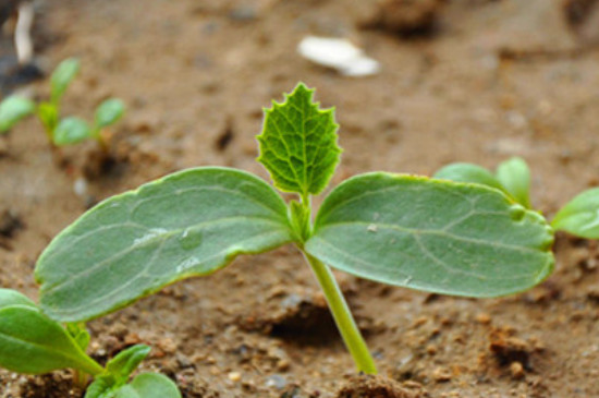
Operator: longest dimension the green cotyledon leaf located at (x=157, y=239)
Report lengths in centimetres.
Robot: 3.9 cm
